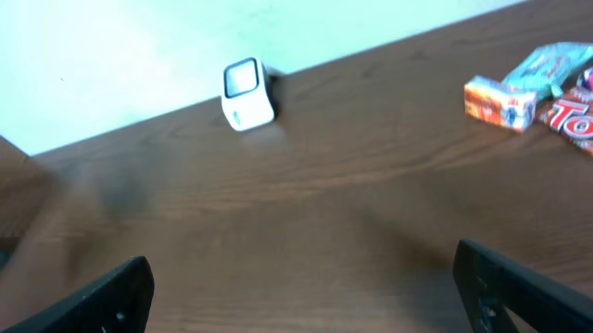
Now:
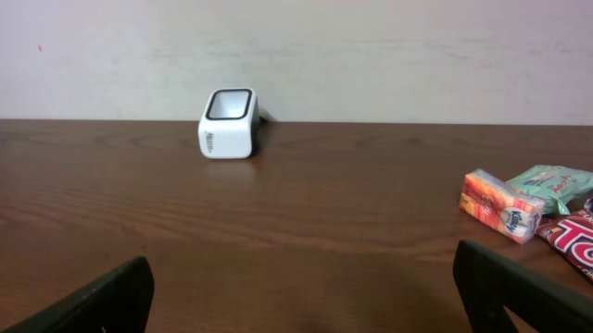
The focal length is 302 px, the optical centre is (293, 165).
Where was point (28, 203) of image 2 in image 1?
[123, 211]
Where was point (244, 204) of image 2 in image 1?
[284, 163]
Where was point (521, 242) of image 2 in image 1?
[521, 131]
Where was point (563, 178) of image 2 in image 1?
[558, 59]
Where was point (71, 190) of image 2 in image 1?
[147, 191]
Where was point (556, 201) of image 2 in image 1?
[550, 85]
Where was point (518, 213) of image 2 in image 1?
[513, 108]
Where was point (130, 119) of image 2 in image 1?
[159, 114]
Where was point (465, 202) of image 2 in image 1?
[469, 108]
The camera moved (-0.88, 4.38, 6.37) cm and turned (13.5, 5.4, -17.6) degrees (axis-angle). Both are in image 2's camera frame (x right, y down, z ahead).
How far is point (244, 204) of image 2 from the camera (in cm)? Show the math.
Match in image 1: (284, 163)
Lens distortion: small
Without the rotation = (284, 163) rotated by (-13.5, -5.4, 17.6) degrees = (245, 227)
Parallax in y = 227 - 204 = 23 px
Pixels from centre = 227 - 165 = 62 px
Depth = (focal length * move down - pixels from centre * move ahead) / parallax = (302 * 4.38 - 62 * 6.37) / 23 = (1322.76 - 394.94) / 23 = 927.82 / 23 = 40.3 cm
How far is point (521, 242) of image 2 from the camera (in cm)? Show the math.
Match in image 1: (521, 131)
Lens distortion: small
Without the rotation = (521, 131) rotated by (-13.5, -5.4, 17.6) degrees = (474, 265)
Parallax in x = 474 - 521 = -47 px
Pixels from centre = 474 - 293 = 181 px
Depth = (focal length * move right - pixels from centre * move ahead) / parallax = (302 * (-0.88) - 181 * 6.37) / (-47) = (-265.76 - 1152.97) / (-47) = -1418.73 / (-47) = 30.2 cm
